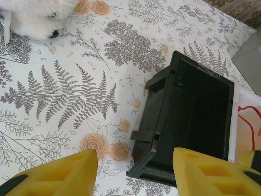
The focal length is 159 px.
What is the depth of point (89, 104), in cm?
24.2
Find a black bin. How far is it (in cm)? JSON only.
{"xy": [163, 102], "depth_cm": 19.9}
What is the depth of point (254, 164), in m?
0.236
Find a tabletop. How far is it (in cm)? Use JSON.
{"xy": [60, 102], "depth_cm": 22.8}
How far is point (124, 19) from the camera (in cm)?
29.6
